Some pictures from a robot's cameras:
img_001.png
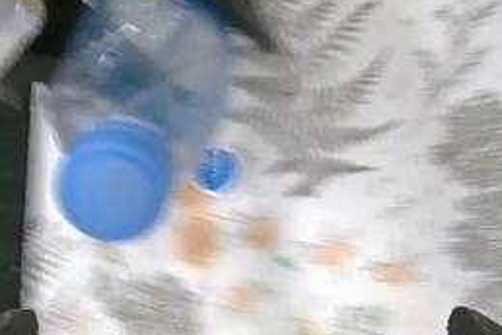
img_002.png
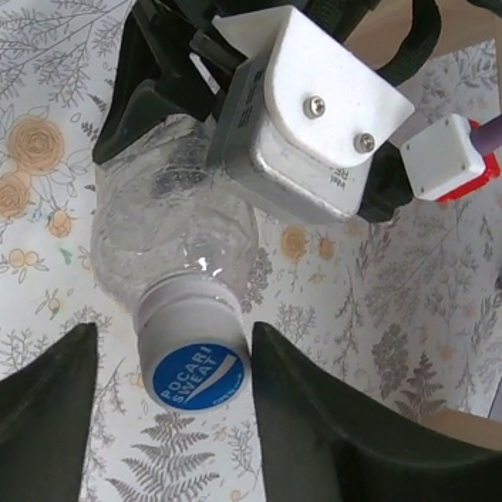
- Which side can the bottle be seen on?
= left
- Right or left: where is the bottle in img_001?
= left
